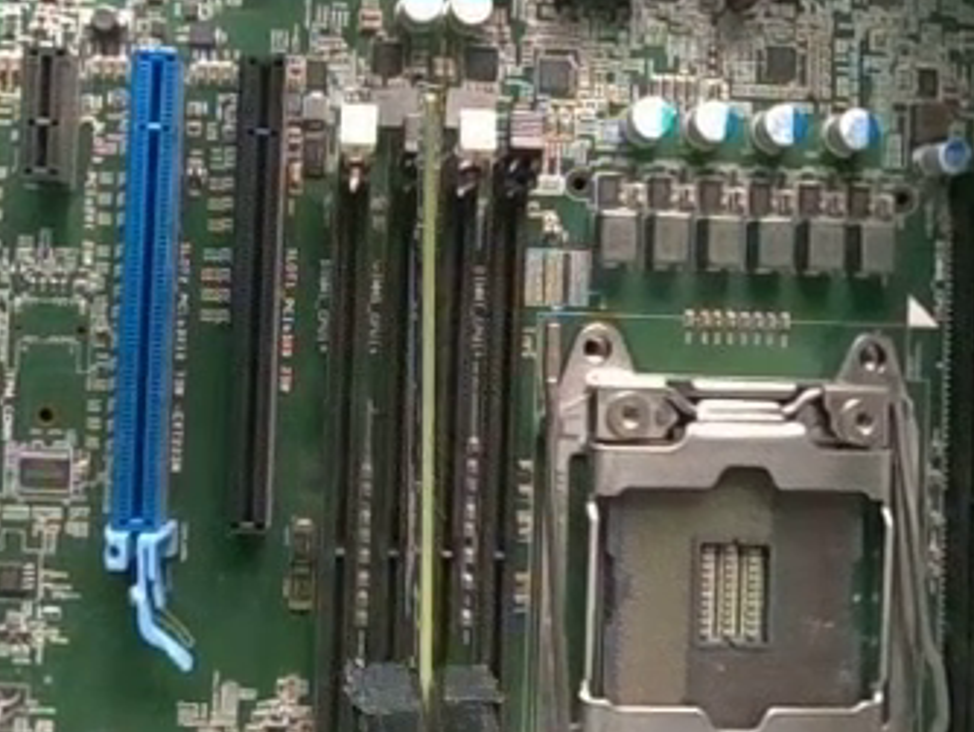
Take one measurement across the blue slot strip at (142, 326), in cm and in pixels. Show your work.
True size ≈ 11.0 cm
Edge pixels: (137, 51), (149, 645)
Size in pixels = √((149 - 137)² + (645 - 51)²) = 594 px
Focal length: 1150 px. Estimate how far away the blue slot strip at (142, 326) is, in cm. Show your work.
Depth = focal length · true size / size in pixels = 1150 · 11.0 / 594 = 21.3 cm
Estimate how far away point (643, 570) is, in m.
0.23
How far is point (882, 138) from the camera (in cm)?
23.4
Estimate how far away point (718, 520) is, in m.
0.23
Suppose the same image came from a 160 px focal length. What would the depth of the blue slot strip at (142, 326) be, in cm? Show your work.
Depth = focal length · true size / size in pixels = 160 · 11.0 / 594 = 3.0 cm
